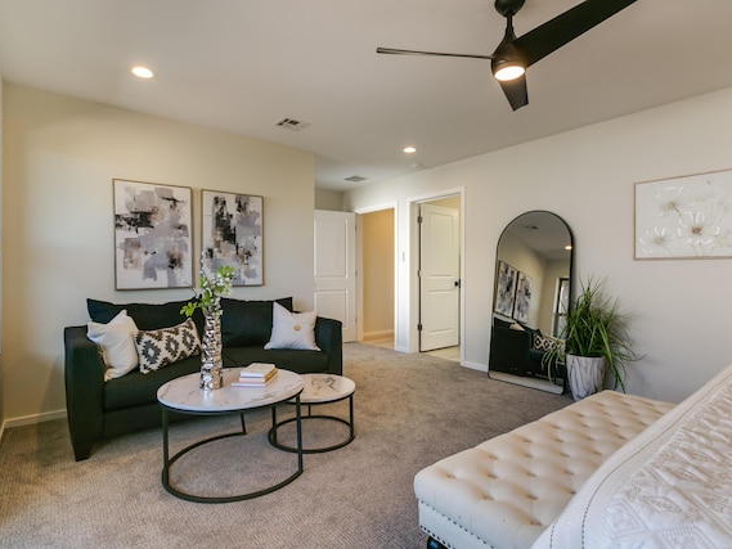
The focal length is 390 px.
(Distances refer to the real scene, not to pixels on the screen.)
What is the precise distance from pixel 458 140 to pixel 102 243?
3411 mm

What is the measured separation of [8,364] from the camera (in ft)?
8.93

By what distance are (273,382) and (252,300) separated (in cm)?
179

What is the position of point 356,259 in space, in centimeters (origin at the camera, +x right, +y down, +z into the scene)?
(-15, -24, 616)

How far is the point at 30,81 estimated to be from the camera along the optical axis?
2717 millimetres

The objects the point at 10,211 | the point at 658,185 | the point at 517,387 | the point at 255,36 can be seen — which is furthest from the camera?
the point at 517,387

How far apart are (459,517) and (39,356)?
316 centimetres

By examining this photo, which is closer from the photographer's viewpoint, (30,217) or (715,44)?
(715,44)

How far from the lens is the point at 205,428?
108 inches

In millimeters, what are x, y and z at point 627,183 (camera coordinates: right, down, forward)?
(2246, -788, 3433)

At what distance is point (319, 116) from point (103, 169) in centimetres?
182

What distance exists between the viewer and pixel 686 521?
74 cm

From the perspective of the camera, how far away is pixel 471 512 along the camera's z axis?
1.24 m

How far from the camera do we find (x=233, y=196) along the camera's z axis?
12.5ft

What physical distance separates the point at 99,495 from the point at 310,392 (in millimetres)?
1189

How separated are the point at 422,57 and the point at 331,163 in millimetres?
2526

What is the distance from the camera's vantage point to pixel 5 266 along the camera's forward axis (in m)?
2.70

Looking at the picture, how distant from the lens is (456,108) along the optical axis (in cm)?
323

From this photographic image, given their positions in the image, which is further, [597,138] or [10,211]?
[597,138]

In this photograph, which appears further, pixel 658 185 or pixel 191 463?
pixel 658 185

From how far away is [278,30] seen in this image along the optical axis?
2.15 metres

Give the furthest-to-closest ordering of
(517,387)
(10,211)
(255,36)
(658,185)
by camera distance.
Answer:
1. (517,387)
2. (658,185)
3. (10,211)
4. (255,36)

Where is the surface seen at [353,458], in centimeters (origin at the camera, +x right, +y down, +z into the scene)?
(-8, 110, 233)
